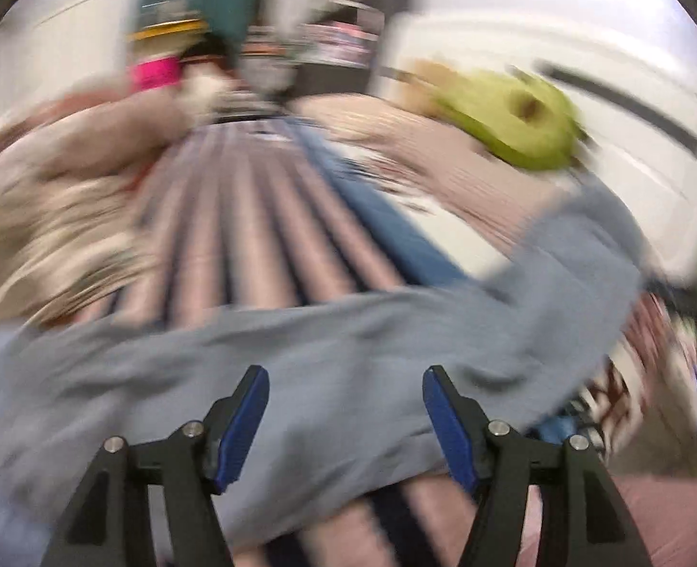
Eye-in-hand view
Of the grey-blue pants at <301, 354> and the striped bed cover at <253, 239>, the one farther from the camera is the striped bed cover.
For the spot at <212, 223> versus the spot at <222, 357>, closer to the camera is the spot at <222, 357>.
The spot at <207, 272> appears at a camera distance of 313 mm.
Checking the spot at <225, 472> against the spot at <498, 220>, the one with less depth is the spot at <225, 472>.
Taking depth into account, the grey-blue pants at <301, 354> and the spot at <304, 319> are 31 mm apart.
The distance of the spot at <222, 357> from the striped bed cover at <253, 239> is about 208 mm.
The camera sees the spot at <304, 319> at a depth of 236 mm.
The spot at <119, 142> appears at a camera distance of 486 mm.
